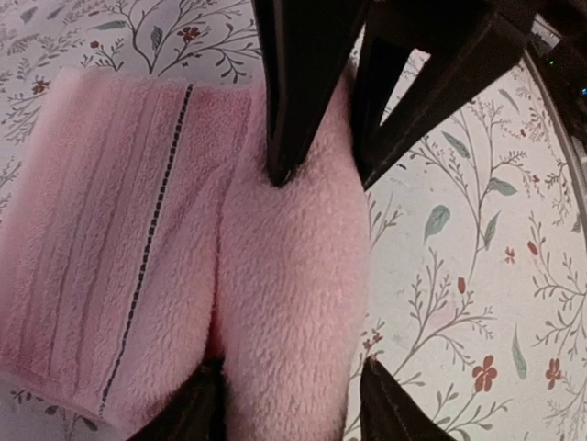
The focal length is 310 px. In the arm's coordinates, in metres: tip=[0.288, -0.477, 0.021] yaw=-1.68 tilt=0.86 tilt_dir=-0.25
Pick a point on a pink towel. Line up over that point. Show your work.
Pink towel: pixel (145, 224)
Going straight down, the gripper lands at: (292, 374)
Gap right in the image ~ -0.057 m
Gap up in the image ~ 0.055 m
Image right, in the arm's axes = (cos(yaw), sin(yaw)) = (cos(-1.68), sin(-1.68)) = (-0.109, -0.994)
Image up, in the arm's axes = (-sin(yaw), cos(yaw)) = (0.994, -0.109)
Move = gap right * image right + gap up * image up = -0.057 * (-0.109, -0.994) + 0.055 * (0.994, -0.109) = (0.061, 0.051) m
New position = tip + move = (0.288, -0.477) + (0.061, 0.051) = (0.349, -0.426) m
Length of the move = sqrt(0.061**2 + 0.051**2) = 0.080 m
Lined up to begin with (within 0.02 m)? 0.080 >= 0.02, so no
